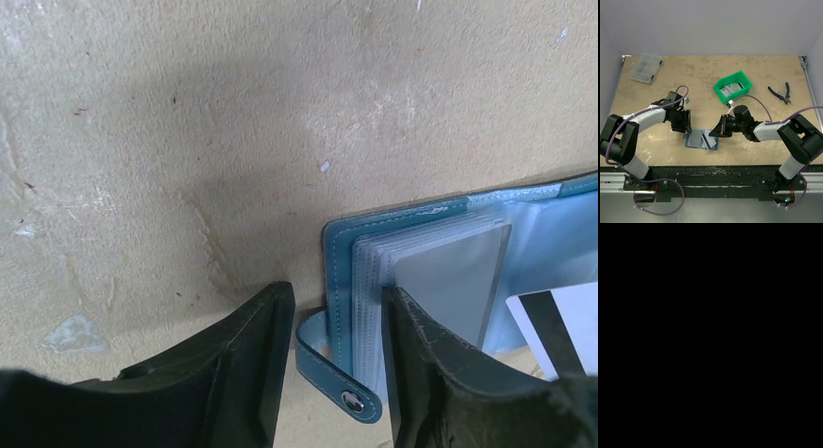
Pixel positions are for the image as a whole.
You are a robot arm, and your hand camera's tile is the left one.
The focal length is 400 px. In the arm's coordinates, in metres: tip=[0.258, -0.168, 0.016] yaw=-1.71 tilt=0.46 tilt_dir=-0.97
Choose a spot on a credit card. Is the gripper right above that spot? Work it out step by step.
Credit card: at (590, 322)
Where the gripper would land: (332, 284)
Offset right in the image ≈ 0.106 m
Offset up in the image ≈ -0.026 m
Image right, in the arm's axes = (cos(yaw), sin(yaw)) = (cos(-1.71), sin(-1.71)) = (-0.139, -0.990)
Image up, in the arm's axes = (-sin(yaw), cos(yaw)) = (0.990, -0.139)
Move = offset right × image right + offset up × image up = 0.106 × (-0.139, -0.990) + (-0.026) × (0.990, -0.139) = (-0.040, -0.101) m
New position = tip + move = (0.258, -0.168) + (-0.040, -0.101) = (0.218, -0.269) m
Length of the move = √((-0.040)² + (-0.101)²) = 0.109 m
Lined up (within 0.02 m)? 0.109 ≥ 0.02, so no
